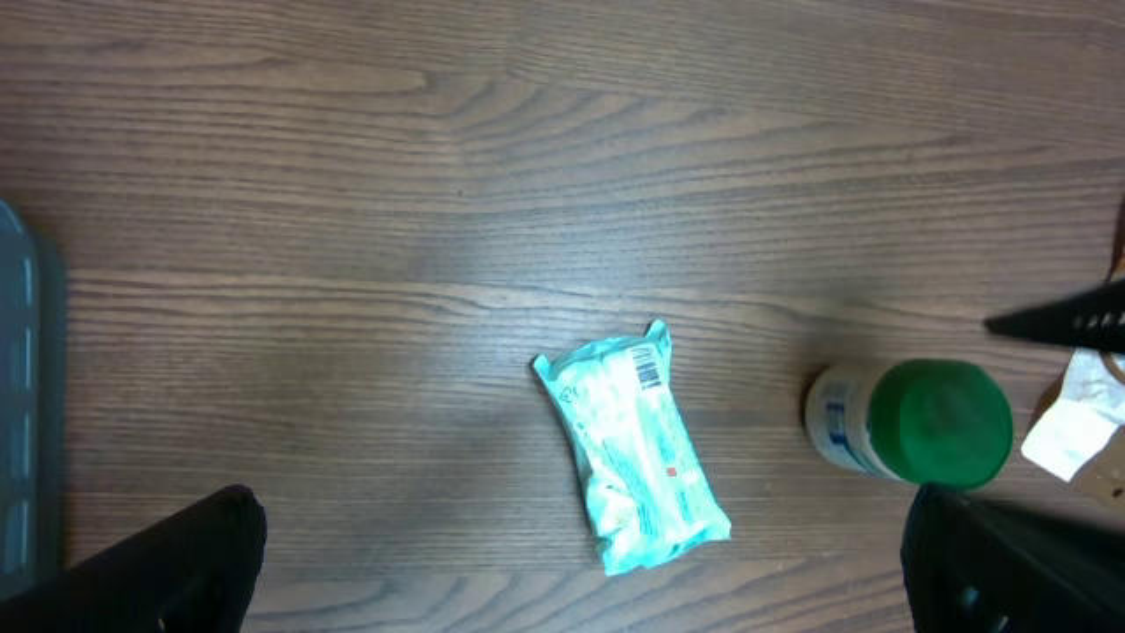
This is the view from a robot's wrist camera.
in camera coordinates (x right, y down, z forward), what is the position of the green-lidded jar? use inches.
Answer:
(6.6, 2.0, 11.0)
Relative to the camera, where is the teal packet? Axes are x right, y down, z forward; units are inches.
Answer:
(1.9, 4.1, 12.2)
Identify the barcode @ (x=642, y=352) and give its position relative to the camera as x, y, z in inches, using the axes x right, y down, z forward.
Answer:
(1.7, 0.8, 12.6)
